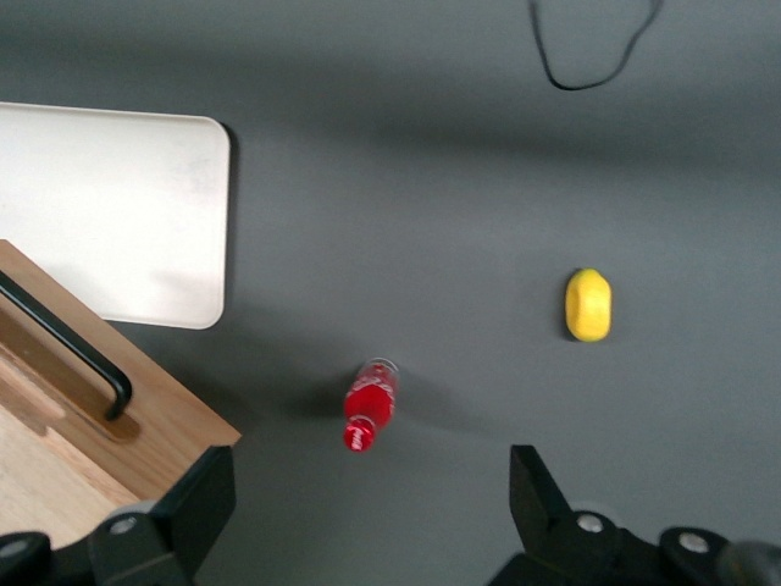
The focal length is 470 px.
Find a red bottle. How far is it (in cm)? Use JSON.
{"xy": [370, 402], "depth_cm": 47.9}
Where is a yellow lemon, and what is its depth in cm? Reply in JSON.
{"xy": [590, 298], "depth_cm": 53.7}
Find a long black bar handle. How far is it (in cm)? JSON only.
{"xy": [17, 296], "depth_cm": 34.4}
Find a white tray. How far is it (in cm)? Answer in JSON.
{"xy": [115, 195], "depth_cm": 60.7}
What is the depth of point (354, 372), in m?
0.616
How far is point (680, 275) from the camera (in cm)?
57.5
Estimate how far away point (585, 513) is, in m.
0.098
